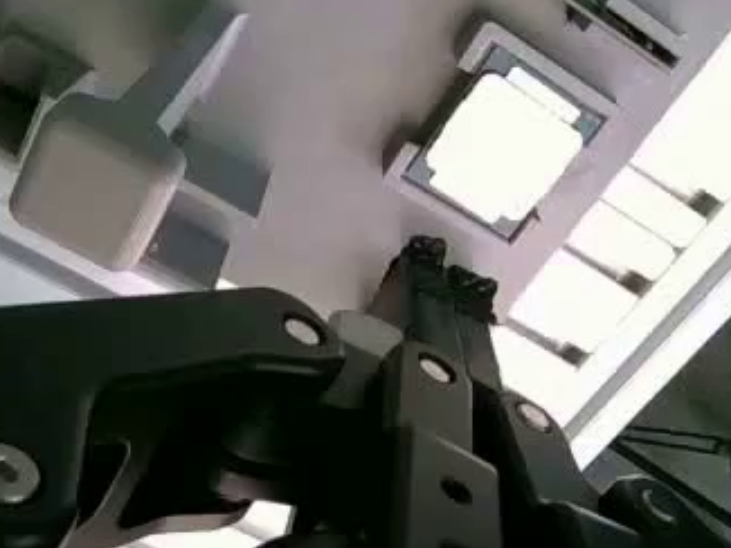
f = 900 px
(1) What depth does the camera see the cpu at?
Solution: 313 mm
